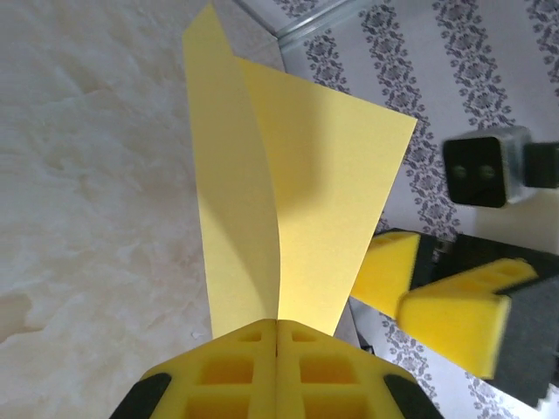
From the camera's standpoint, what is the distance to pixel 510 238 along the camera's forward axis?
190 millimetres

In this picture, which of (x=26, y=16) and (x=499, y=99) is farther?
(x=499, y=99)

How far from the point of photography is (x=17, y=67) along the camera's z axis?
9.38 inches

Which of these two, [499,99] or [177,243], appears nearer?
[177,243]

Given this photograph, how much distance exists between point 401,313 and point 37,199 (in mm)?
233

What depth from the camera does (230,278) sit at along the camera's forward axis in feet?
0.43

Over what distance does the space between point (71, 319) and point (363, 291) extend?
0.19m

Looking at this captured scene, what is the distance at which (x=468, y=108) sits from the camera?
65.0cm

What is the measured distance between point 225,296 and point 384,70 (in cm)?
71.9

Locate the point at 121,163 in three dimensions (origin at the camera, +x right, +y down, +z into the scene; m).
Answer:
(-0.131, -0.042, 0.296)

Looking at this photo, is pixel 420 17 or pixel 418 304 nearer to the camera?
pixel 418 304

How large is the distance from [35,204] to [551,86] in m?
0.77

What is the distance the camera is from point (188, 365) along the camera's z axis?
67 millimetres

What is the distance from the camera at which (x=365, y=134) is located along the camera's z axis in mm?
112

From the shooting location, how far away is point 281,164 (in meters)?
0.11

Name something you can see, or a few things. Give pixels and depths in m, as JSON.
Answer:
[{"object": "paper", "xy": [306, 192], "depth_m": 0.113}]

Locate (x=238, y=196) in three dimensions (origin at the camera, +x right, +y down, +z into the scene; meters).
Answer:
(-0.013, -0.005, 0.121)

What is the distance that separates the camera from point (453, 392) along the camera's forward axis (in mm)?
674
